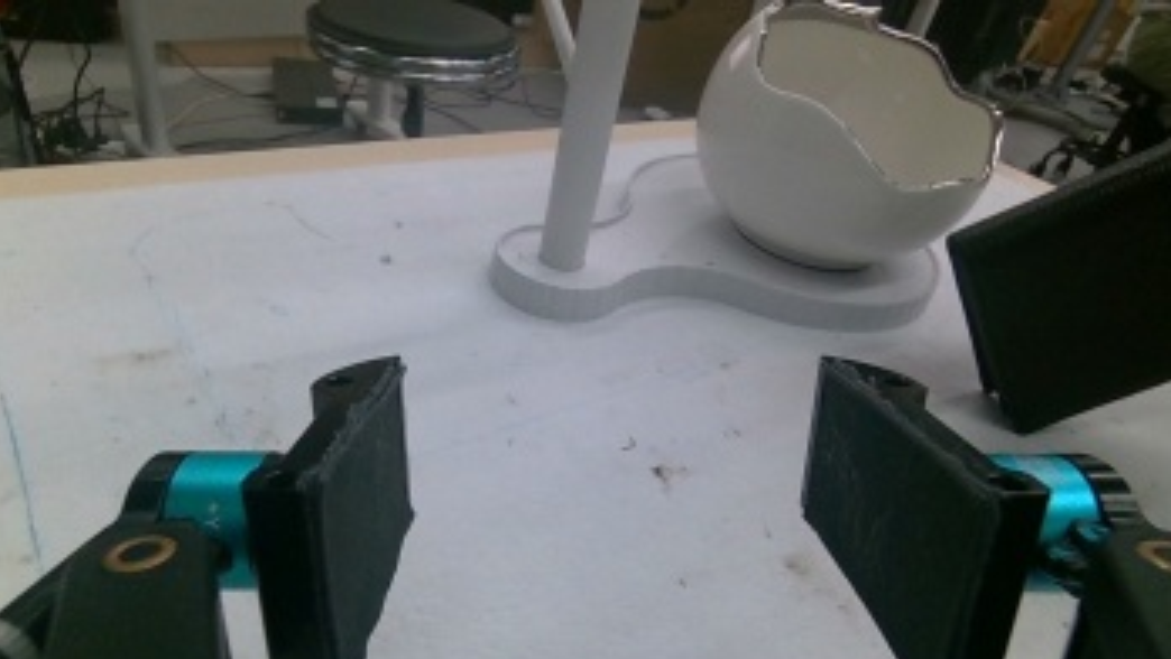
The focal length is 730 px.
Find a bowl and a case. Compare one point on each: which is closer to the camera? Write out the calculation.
Bowl: pixel (846, 142), depth ~ 28.9 cm
Case: pixel (1128, 270), depth ~ 25.9 cm
Comparison: 25.9 < 28.9
Answer: case
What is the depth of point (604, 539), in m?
0.217
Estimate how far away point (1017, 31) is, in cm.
375.4
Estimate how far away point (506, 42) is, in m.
1.097
